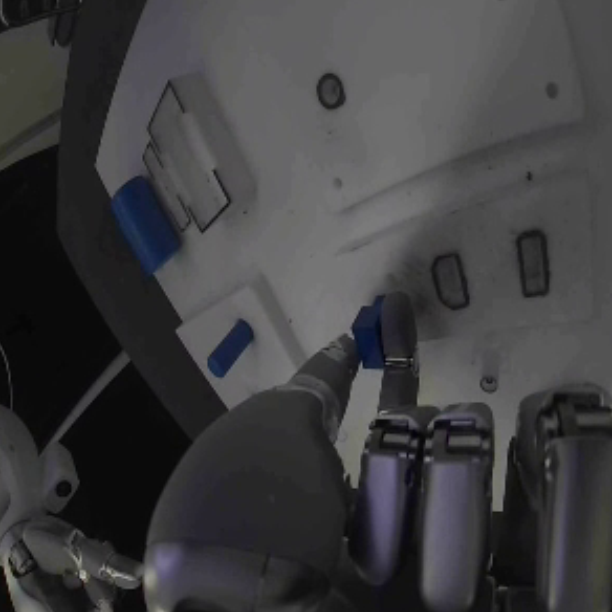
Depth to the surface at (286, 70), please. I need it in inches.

4.5

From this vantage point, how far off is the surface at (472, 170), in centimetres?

10.2

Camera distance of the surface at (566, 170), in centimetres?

7.9

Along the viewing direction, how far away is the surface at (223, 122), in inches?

5.8

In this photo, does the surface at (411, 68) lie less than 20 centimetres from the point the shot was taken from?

yep

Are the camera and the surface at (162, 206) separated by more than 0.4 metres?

nope

